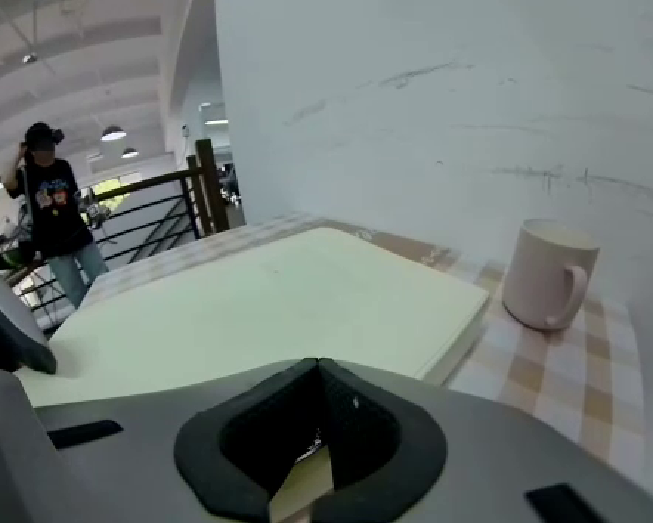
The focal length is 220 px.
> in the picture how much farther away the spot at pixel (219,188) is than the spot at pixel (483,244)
approximately 1.773 m
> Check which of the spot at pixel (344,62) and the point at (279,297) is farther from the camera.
the spot at pixel (344,62)
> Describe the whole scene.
A table with a checkered cloth stands against a scuffed white wall, holding a large, flat cream-colored slab or stack and a mug. On the left, a person in a black T-shirt, jeans and a dark cap stands near a railing in a bright room with hanging lamps. Part of a grey and black gripper fills the bottom of the view.
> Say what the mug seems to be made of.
Ceramic
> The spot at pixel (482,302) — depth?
approximately 0.152 m
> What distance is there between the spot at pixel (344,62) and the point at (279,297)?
approximately 0.475 m
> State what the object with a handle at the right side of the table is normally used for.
Holding drinks
